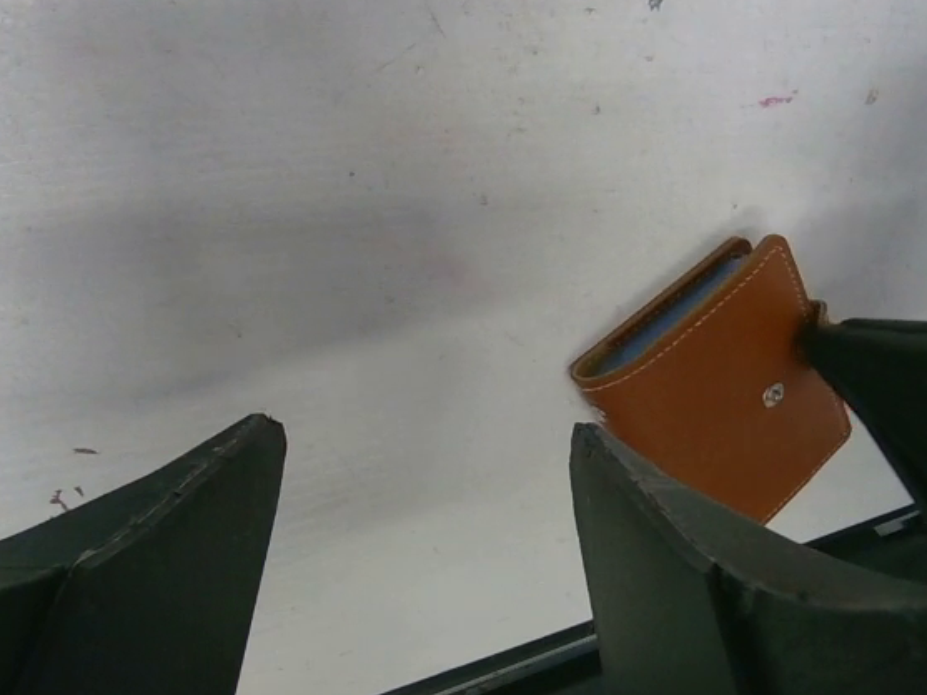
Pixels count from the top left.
Right now, the card holder at [703, 389] is 12 centimeters from the gripper tips.
